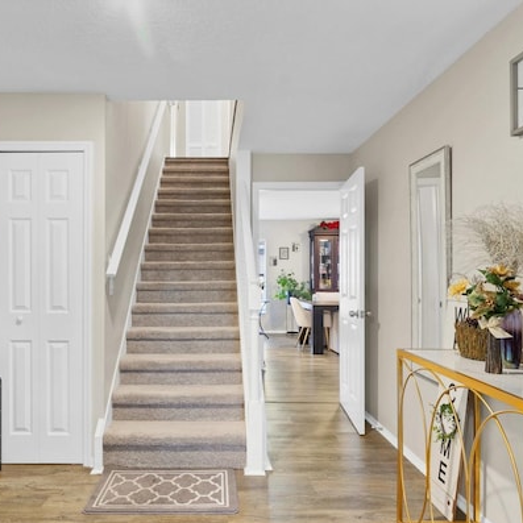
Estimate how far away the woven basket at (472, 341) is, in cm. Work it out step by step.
Edge pixels: (471, 319), (471, 359)
Real span: about 16.4 cm
Span in the image = 359 - 319 = 40 px
Focal length: about 520 px
Depth = focal length * real span / span in the image = 520 * 16.4 / 40 = 213.2 cm
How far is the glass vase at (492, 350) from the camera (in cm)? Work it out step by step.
Edge pixels: (493, 334), (493, 374)
Real span: about 14.2 cm
Span in the image = 374 - 334 = 40 px
Depth = focal length * real span / span in the image = 520 * 14.2 / 40 = 184.6 cm
